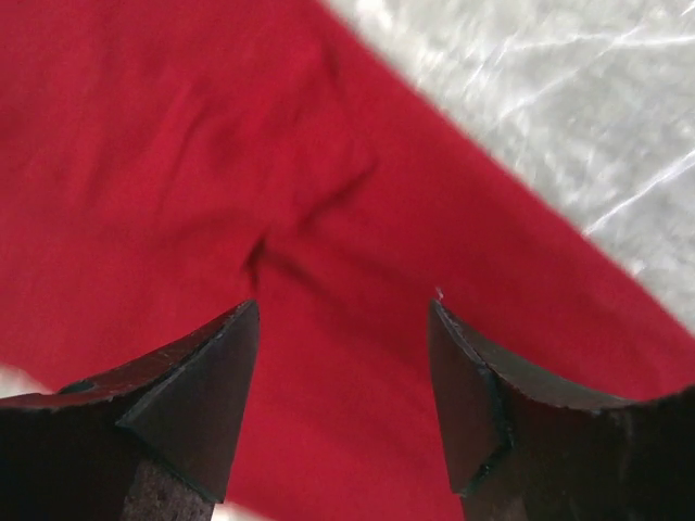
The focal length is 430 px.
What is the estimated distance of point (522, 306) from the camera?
22.0 centimetres

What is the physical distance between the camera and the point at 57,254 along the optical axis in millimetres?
191

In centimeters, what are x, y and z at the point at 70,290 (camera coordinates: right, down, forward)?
(-13.2, 1.5, 19.5)

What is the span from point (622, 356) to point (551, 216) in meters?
0.091

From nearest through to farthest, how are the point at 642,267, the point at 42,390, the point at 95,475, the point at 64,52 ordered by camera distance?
the point at 95,475, the point at 64,52, the point at 42,390, the point at 642,267

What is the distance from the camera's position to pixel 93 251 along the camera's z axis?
7.58 inches

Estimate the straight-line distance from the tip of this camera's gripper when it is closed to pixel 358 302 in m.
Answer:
0.062

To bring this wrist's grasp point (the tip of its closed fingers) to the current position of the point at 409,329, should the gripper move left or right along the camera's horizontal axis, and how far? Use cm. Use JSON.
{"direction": "right", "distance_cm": 3.3}

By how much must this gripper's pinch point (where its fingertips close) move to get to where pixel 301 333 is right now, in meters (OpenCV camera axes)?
(-0.022, 0.019, 0.065)

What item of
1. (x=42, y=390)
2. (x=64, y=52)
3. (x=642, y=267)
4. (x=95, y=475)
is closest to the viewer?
(x=95, y=475)

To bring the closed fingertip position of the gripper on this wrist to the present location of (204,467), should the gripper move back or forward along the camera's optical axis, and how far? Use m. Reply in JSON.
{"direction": "back", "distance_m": 0.052}

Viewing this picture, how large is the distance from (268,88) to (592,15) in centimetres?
15.7

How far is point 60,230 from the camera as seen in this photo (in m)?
0.189

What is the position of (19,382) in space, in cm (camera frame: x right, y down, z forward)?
(-16.9, 6.2, 21.2)

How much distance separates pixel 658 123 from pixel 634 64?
32 mm

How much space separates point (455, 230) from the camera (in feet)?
0.692

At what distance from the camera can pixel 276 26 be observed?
183mm

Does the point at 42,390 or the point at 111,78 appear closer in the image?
the point at 111,78

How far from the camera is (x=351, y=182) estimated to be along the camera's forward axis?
0.201m

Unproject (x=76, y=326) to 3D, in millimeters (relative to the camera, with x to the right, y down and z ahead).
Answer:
(-132, 32, 199)

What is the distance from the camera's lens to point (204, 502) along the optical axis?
0.098 meters

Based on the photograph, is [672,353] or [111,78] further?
[672,353]

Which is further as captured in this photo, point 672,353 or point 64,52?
point 672,353

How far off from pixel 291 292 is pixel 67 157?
0.114 metres

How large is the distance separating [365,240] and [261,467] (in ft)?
0.444

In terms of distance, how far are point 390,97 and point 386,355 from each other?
0.414ft

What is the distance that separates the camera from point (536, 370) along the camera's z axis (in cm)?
8.8
